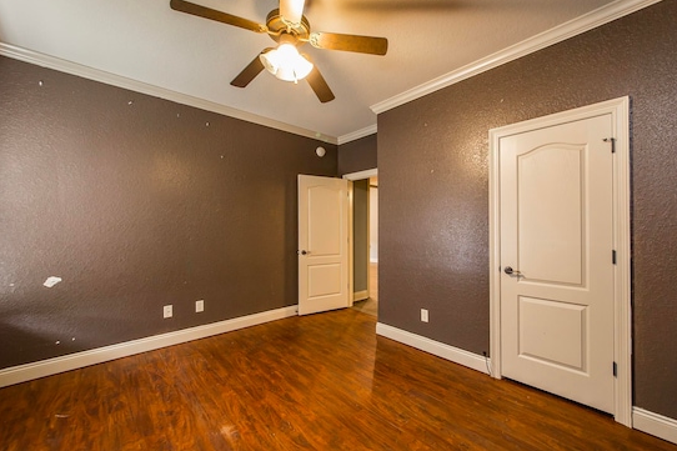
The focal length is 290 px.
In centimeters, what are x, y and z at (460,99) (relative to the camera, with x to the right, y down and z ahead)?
(115, -118, 267)

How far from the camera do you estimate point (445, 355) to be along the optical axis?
8.88 ft

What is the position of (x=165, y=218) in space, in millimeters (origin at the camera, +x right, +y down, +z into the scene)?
(-1826, -78, 3242)

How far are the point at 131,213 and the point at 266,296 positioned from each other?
1796mm

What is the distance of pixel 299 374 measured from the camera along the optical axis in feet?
8.31

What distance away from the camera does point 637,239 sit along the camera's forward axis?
5.58ft

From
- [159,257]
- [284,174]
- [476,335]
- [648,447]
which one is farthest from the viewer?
[284,174]

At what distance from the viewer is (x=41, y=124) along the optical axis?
265 centimetres

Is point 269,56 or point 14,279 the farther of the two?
point 14,279

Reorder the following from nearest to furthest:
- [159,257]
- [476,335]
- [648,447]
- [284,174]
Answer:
[648,447] → [476,335] → [159,257] → [284,174]

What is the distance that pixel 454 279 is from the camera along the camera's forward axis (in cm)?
268

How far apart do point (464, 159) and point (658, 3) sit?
1.45 meters

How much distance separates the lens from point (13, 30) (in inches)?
90.4

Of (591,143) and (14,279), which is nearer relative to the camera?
(591,143)

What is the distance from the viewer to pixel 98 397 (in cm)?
228

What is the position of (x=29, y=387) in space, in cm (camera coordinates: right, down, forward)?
(-243, 128, 246)

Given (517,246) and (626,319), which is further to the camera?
(517,246)

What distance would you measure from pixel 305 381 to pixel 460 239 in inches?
72.2

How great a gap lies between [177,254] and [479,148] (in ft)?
10.7

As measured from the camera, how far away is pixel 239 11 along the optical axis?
2025mm

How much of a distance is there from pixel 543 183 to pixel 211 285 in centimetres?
352

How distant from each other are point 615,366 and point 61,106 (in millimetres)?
4742

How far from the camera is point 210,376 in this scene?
2547 millimetres
